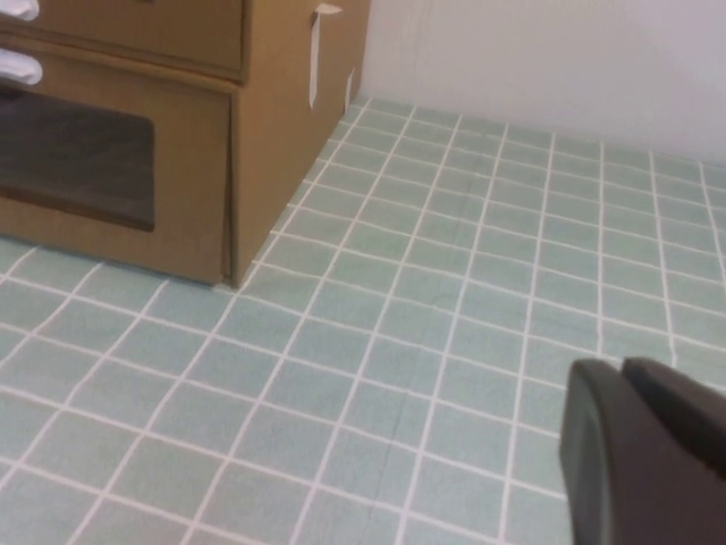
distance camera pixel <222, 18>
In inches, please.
About 15.7 in.

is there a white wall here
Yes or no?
yes

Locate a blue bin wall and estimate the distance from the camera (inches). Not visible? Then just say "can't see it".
can't see it

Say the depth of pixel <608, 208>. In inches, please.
Close to 26.9 in.

